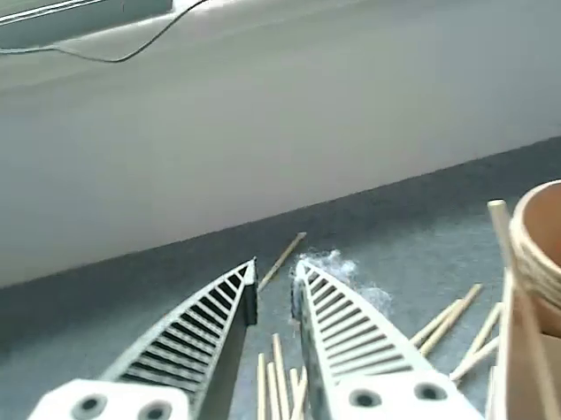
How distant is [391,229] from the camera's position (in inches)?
18.51

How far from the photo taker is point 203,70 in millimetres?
407

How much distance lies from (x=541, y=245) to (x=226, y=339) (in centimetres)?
19.6

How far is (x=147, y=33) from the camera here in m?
0.368

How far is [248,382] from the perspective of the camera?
0.349m

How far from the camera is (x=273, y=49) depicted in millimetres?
408

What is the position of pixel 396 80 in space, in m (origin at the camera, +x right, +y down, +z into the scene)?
(0.133, -0.148, 0.458)

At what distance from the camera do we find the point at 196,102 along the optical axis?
426mm

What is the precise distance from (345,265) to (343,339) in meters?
0.349

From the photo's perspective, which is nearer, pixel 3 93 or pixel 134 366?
pixel 134 366

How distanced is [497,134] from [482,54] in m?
0.118

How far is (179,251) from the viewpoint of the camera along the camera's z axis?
51.4 centimetres

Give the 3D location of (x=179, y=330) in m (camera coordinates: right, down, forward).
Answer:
(-0.025, 0.030, 0.100)

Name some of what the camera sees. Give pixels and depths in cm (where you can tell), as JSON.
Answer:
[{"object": "plain pale wall", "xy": [305, 132], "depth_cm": 47.4}, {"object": "thin dark cable", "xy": [129, 56]}]

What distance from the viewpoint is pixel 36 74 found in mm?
372

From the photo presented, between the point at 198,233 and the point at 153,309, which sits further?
the point at 198,233

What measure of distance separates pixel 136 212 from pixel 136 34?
0.704 feet

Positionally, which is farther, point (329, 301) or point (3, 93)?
point (3, 93)
